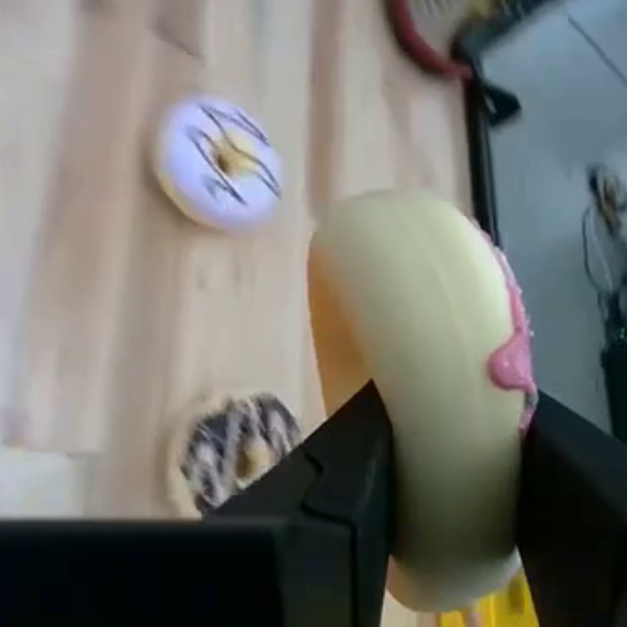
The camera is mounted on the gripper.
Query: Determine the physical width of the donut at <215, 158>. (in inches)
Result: 3.3 inches
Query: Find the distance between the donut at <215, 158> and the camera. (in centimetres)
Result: 36.2 centimetres
